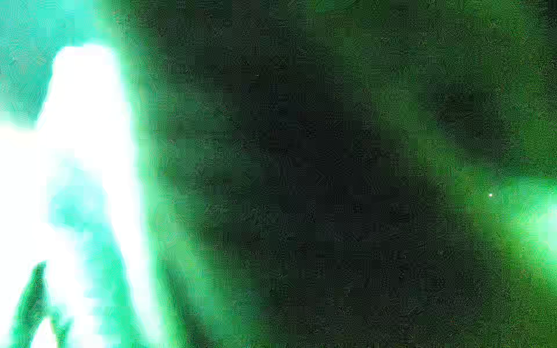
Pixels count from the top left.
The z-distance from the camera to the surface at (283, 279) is 6.6 centimeters.
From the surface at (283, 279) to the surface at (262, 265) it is 0.9 centimeters.
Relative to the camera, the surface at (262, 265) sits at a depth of 6.4 centimeters.
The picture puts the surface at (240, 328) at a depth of 5.9 centimeters.
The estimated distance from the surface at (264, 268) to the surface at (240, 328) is 1.7 centimeters.
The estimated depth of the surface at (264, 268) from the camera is 6.4 centimeters.
